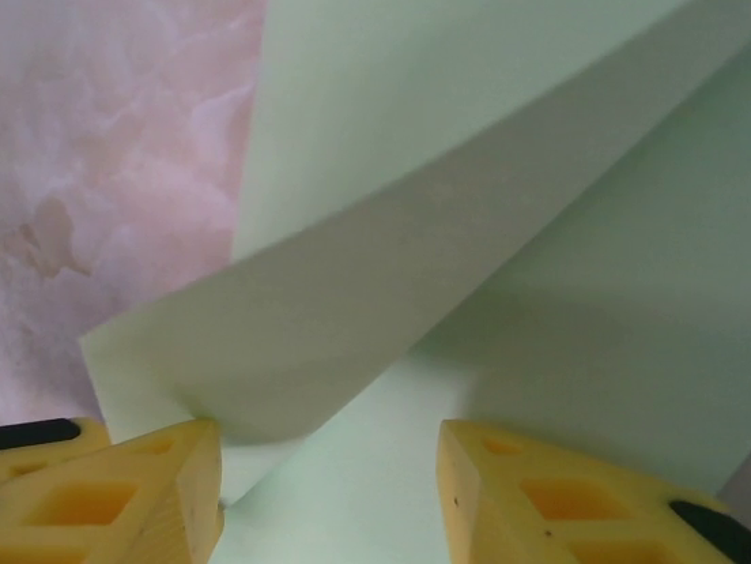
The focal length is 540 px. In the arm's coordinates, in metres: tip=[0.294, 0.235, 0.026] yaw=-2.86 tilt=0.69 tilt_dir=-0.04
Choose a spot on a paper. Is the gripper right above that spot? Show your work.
Paper: at (608, 345)
Going straight down, the gripper lands at: (384, 402)
Error right in the picture ~ 0.039 m
Error up in the picture ~ 0.023 m
Picture right, in the arm's axes = (cos(yaw), sin(yaw)) = (cos(-2.86), sin(-2.86)) = (-0.961, -0.278)
Picture up, in the arm's axes = (-sin(yaw), cos(yaw)) = (0.278, -0.961)
Move = error right * picture right + error up * picture up = 0.039 * (-0.961, -0.278) + 0.023 * (0.278, -0.961) = (-0.031, -0.033) m
Target = tip + move = (0.294, 0.235) + (-0.031, -0.033) = (0.263, 0.202) m
Length of the move = sqrt((-0.031)**2 + (-0.033)**2) = 0.045 m
Lined up (within 0.02 m)? 0.045 >= 0.02, so no
